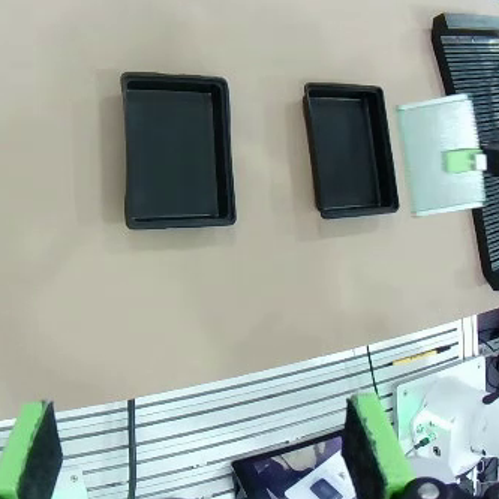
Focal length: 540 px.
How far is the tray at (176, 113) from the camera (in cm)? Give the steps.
True size ≈ 13.0 cm
Opposite edges: (126, 151), (229, 149)
Size in pixels = √((229 − 126)² + (151 − 149)²) = 103 px
Distance from the camera = focal length × true size ÷ size in pixels = 540 × 13.0 ÷ 103 = 68.2 cm
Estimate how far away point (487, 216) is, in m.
0.83
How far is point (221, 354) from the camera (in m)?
0.69
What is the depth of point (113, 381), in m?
0.64
